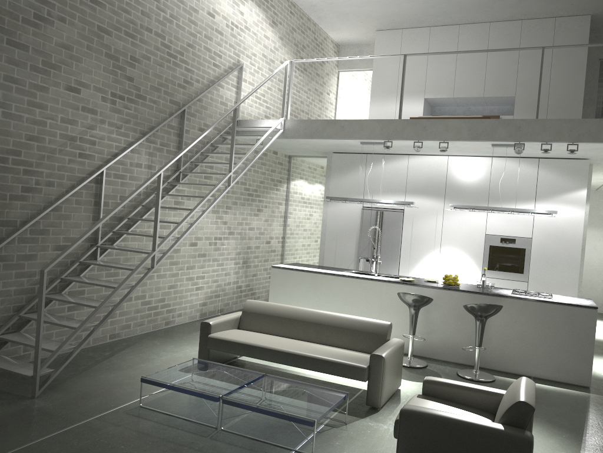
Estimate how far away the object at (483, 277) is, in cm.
730.8
